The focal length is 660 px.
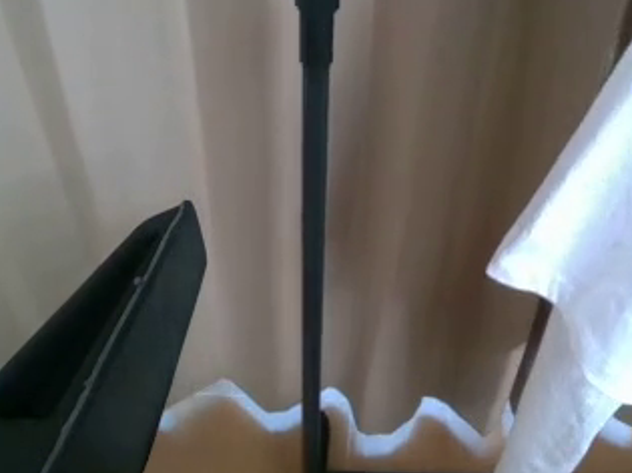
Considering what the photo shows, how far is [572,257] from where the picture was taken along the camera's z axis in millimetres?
361

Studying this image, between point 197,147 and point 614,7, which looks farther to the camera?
point 197,147

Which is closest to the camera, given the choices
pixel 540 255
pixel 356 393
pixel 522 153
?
pixel 540 255

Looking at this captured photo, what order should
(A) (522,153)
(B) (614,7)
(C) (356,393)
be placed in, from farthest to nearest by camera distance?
(C) (356,393) → (A) (522,153) → (B) (614,7)

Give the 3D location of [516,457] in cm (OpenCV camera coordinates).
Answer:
(20.6, 22.7, 64.7)

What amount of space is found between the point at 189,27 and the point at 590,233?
0.52 metres

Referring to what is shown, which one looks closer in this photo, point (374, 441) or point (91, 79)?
point (91, 79)

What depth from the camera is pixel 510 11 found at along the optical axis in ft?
2.21

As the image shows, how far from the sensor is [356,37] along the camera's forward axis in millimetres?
705

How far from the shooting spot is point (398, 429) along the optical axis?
109.7 cm

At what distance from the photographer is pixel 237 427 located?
115.2 centimetres

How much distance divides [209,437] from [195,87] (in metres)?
0.64

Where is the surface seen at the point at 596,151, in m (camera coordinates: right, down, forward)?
(0.144, -0.044, 0.321)

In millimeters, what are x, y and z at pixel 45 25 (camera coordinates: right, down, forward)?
(-280, -222, 733)

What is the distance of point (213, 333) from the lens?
1.07m

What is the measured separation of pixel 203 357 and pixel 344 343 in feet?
0.82

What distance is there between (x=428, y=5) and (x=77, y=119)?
1.428 feet

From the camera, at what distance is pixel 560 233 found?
0.36 m

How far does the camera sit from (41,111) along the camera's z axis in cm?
82.3

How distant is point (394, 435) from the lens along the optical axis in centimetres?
109.3

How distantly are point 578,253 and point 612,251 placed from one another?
0.075ft

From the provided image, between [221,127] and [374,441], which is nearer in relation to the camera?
[221,127]

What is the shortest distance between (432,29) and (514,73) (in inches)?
4.66
